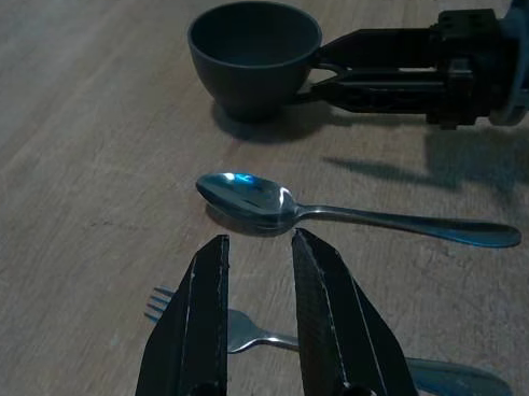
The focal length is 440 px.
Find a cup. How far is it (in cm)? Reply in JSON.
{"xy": [265, 71], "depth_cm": 30.0}
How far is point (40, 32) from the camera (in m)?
0.501
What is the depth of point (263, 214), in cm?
27.9
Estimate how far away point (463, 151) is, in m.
0.321
